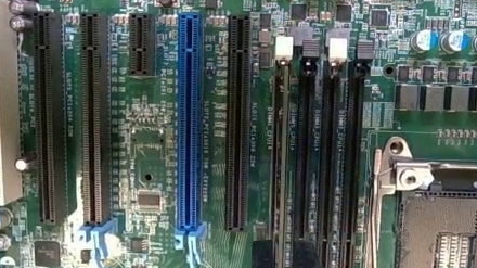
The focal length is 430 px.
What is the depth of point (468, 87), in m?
0.173
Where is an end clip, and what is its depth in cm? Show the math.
Pixel: (283, 47)
Edges: (284, 35), (284, 64)
Size in the image = 64 − 35 = 29 px
Actual size ≈ 1.1 cm
Depth = focal length × actual size / size in the image = 430 × 1.1 / 29 = 16.3 cm
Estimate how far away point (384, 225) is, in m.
0.184
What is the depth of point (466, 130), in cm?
17.9
